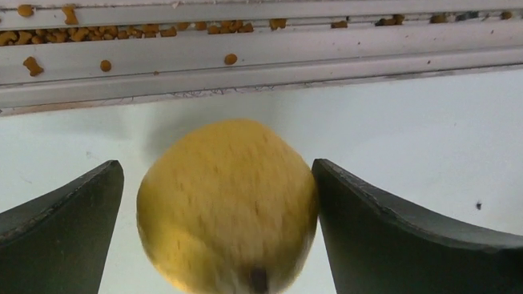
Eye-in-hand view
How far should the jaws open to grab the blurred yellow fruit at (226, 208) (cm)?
About 6.4 cm across.
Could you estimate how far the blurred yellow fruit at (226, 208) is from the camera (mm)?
The camera is 114 mm from the blurred yellow fruit at (226, 208).
